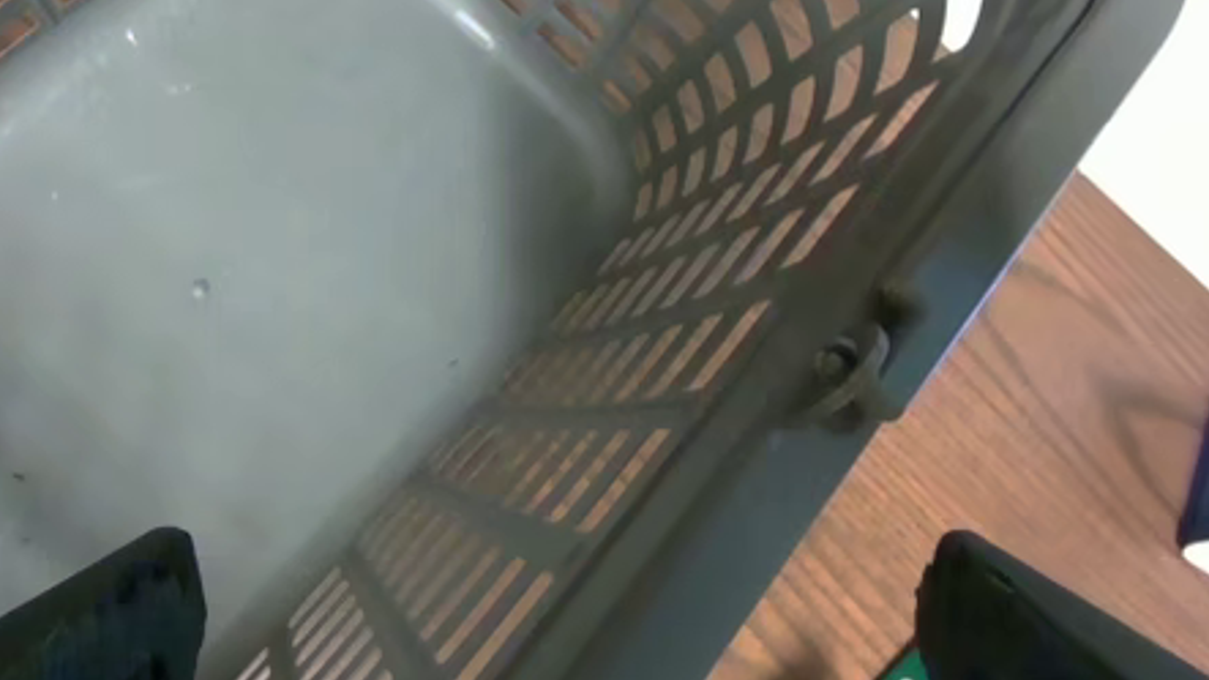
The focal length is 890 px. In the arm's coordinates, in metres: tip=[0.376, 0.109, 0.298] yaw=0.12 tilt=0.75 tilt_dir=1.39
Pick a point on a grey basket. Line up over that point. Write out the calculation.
Grey basket: pixel (222, 241)
Where the gripper would land: (371, 518)
Offset right in the image: about -0.065 m
Offset up in the image: about 0.110 m
Image right, in the arm's axes = (cos(yaw), sin(yaw)) = (cos(0.12), sin(0.12)) = (0.993, 0.120)
Image up, in the arm's axes = (-sin(yaw), cos(yaw)) = (-0.120, 0.993)
Move = offset right * image right + offset up * image up = -0.065 * (0.993, 0.120) + 0.110 * (-0.120, 0.993) = (-0.078, 0.101) m
Goal = tip + move = (0.376, 0.109) + (-0.078, 0.101) = (0.298, 0.210) m
Length of the move = sqrt((-0.078)^2 + 0.101^2) = 0.128 m
Already lined up (within 0.02 m)? 0.128 >= 0.02, so no
